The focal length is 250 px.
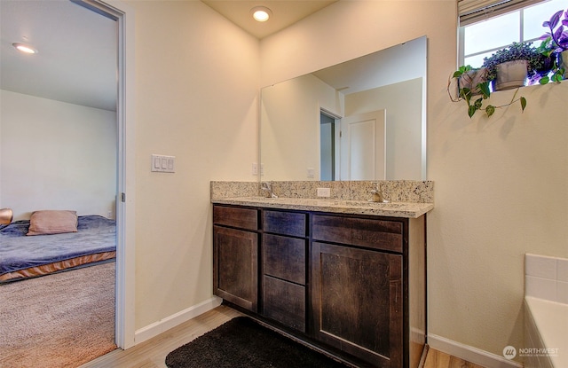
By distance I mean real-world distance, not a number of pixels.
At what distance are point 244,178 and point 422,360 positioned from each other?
1.81 metres

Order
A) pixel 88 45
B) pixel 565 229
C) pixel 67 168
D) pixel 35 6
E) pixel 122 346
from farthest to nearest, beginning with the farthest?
1. pixel 67 168
2. pixel 88 45
3. pixel 35 6
4. pixel 122 346
5. pixel 565 229

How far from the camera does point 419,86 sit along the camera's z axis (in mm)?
1598

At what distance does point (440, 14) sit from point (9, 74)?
4.90 m

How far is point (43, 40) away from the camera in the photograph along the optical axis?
2.37m

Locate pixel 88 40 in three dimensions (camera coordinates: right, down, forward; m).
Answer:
(-1.88, -1.38, 2.38)

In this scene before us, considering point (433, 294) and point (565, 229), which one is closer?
point (565, 229)

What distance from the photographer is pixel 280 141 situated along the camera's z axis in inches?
94.0

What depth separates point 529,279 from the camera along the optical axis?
1264 millimetres

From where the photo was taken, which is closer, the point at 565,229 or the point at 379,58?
the point at 565,229

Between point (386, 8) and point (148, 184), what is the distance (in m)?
2.03

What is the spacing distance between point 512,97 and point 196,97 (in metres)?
2.01

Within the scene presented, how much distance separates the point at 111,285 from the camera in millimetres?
2555

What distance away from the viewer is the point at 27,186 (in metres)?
3.98

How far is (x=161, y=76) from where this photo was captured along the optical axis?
1.73m

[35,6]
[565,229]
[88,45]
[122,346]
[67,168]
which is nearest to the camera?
[565,229]

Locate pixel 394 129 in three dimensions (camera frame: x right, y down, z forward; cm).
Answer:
(77, -38, 173)

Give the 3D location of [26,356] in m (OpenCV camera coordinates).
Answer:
(-1.53, 1.03, 1.47)

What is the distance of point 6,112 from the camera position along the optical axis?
3.85 m

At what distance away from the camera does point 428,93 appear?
1.56 metres

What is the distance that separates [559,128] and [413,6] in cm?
110

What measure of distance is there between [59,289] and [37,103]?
11.5 feet
